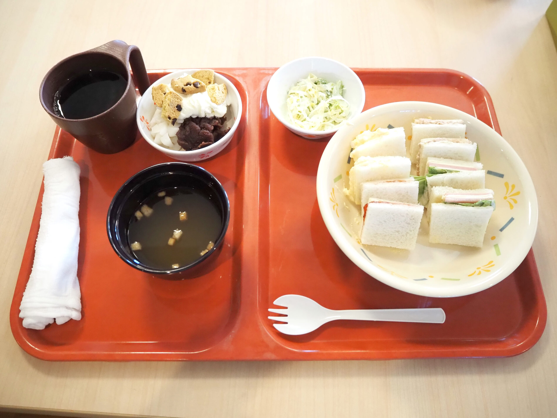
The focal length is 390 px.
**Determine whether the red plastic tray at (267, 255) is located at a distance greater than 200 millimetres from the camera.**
yes

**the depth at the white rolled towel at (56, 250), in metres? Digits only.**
0.353

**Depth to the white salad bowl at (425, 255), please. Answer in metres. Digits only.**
0.353

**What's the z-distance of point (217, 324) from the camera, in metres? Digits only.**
0.346

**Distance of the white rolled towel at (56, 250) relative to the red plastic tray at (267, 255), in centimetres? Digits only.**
19.2

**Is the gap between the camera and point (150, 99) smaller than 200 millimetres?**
no

